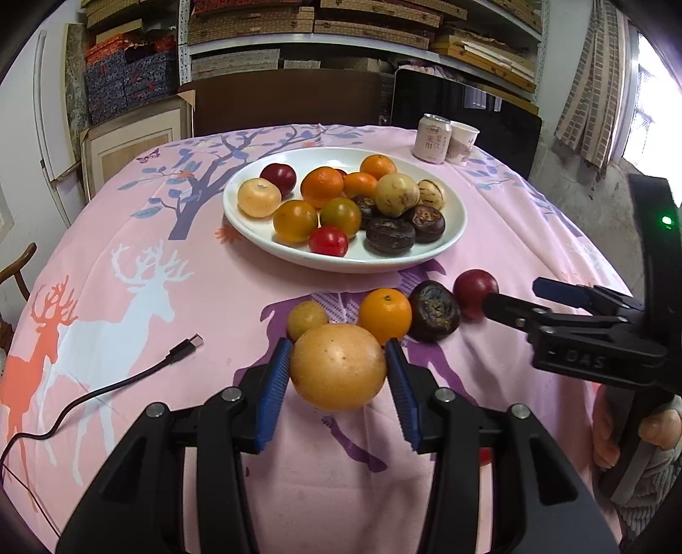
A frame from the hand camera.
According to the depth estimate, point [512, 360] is 17cm from the camera.
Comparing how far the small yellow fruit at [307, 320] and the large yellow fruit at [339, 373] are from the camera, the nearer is the large yellow fruit.
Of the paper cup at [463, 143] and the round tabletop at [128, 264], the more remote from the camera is the paper cup.
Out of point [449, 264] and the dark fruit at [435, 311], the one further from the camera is point [449, 264].
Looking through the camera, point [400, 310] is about 16cm away.
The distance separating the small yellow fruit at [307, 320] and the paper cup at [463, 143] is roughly 48cm.
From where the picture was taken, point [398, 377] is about 9cm away.
